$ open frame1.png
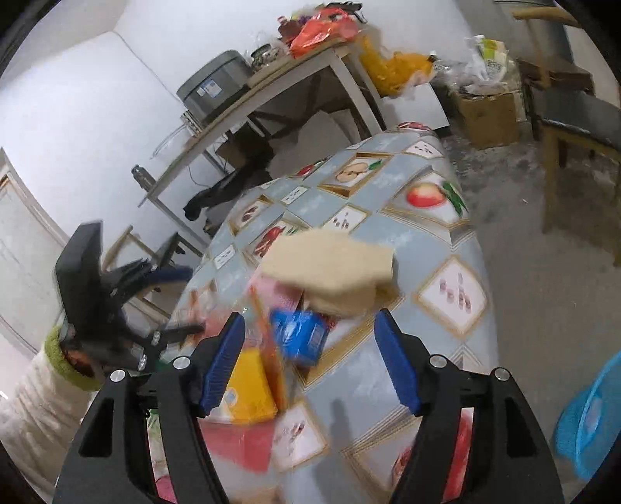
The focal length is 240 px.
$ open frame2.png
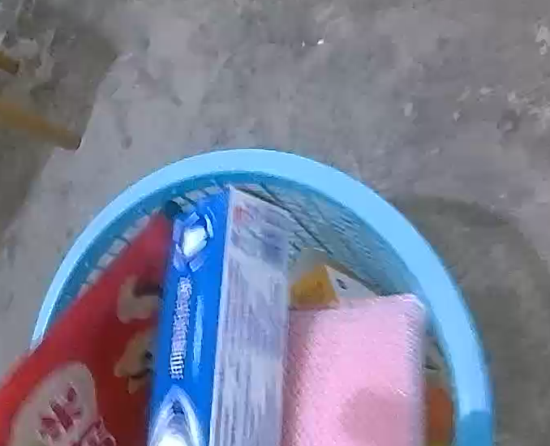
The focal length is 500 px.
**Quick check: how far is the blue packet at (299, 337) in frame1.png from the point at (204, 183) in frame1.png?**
1.607 m

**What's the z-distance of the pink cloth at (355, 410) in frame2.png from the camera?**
0.187 m

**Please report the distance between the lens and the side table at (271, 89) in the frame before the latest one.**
0.542 m

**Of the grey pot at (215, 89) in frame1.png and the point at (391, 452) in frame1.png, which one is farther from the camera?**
The grey pot at (215, 89) in frame1.png

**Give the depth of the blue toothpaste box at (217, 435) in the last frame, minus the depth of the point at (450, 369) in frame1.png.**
0.099 m

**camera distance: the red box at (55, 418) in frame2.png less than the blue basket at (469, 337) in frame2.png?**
No

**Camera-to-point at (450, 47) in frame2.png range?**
0.420 m

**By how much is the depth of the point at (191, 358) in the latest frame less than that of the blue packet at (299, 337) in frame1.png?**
0.033 m

